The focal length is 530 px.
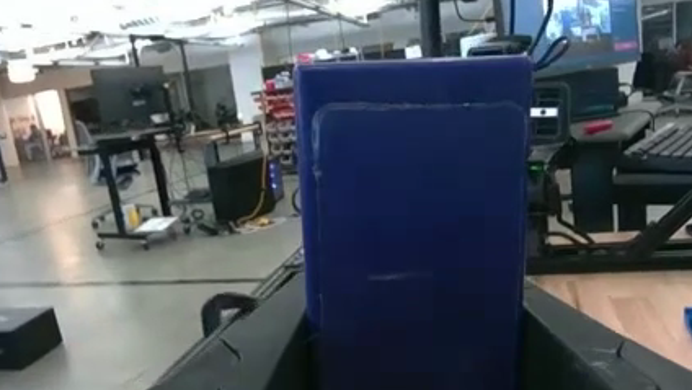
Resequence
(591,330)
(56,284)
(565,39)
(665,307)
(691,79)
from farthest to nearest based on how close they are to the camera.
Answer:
1. (691,79)
2. (56,284)
3. (565,39)
4. (665,307)
5. (591,330)

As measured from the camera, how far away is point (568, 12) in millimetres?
1186

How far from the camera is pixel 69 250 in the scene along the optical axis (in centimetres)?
447.5

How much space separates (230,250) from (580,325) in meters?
3.985

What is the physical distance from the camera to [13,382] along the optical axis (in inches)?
93.29

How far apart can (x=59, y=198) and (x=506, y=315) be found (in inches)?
255.16

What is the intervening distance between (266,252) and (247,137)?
1.946 m

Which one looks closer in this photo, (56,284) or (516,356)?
(516,356)

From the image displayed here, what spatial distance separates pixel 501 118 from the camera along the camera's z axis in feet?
0.258

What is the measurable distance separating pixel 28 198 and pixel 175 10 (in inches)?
101.63

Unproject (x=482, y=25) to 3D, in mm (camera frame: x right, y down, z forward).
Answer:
(318, -395, 1224)

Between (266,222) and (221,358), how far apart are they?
15.013 feet

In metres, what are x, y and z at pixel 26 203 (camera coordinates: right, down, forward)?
(-3.418, 0.090, 5.710)

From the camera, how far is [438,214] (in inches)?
3.17

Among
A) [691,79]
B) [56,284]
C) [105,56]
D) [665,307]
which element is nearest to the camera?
[665,307]

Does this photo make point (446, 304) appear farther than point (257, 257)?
No

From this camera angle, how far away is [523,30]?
106.3cm

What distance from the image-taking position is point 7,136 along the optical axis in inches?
215.08

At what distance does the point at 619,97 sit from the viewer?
1.280 m

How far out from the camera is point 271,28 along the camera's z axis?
5.295m

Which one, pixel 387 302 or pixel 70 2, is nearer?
pixel 387 302

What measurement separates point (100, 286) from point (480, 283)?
386.4 cm

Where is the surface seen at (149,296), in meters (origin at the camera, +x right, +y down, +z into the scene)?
(-1.201, 0.620, 3.246)
